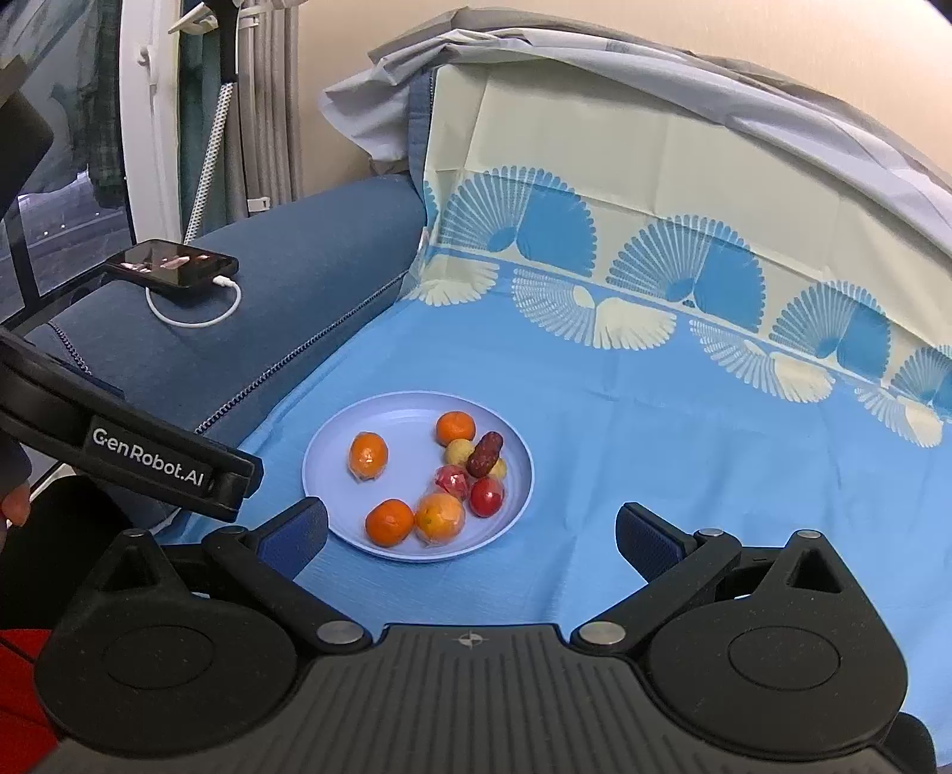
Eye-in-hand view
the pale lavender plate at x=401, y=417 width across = 7.8 inches
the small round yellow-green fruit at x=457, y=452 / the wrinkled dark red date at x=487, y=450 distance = 1.3 inches
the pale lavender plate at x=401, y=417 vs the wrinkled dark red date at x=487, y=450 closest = the wrinkled dark red date
